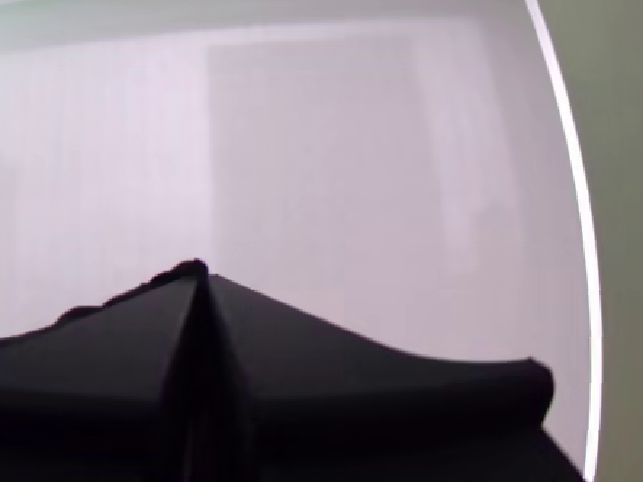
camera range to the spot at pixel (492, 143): 29.5 inches.
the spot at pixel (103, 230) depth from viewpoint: 26.1 inches.
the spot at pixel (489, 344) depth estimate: 28.1 inches.
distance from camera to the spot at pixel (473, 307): 28.3 inches.
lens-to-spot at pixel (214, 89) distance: 27.4 inches.
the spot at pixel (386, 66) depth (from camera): 29.0 inches.
